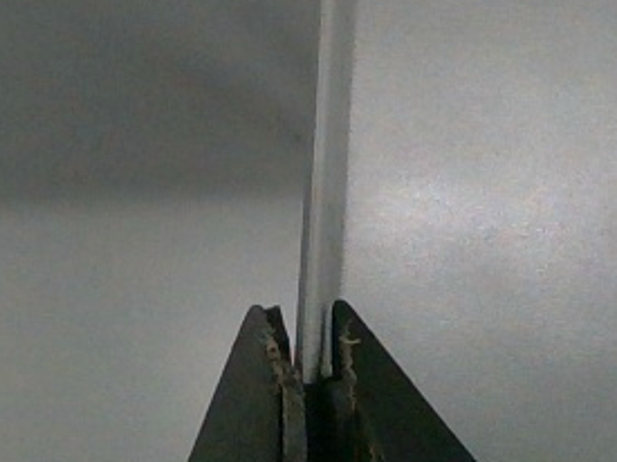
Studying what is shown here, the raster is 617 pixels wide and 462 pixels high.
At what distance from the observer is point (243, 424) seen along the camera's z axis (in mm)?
79

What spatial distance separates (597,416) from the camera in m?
0.116

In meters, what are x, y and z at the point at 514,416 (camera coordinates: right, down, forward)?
(0.025, 0.022, 0.115)

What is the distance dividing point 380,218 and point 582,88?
3.2 centimetres

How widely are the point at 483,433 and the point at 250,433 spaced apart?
4.4cm

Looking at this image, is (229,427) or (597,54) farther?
(597,54)

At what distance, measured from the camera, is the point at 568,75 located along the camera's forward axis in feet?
0.388

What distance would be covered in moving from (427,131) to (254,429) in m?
0.049

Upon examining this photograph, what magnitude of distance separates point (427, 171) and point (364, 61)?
0.052 feet

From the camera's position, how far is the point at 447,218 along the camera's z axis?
0.371ft

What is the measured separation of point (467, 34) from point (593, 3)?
1.8cm

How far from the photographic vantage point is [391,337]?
0.110m

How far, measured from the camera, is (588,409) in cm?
11.6

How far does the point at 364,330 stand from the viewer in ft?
0.299

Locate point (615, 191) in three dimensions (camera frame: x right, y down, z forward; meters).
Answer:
(0.039, -0.005, 0.119)

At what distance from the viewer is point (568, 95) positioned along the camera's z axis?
118 mm

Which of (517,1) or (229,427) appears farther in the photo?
(517,1)

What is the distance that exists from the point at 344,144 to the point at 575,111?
31 mm

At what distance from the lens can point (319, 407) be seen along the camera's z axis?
0.093 m

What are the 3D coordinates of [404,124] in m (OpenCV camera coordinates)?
(0.012, -0.013, 0.113)
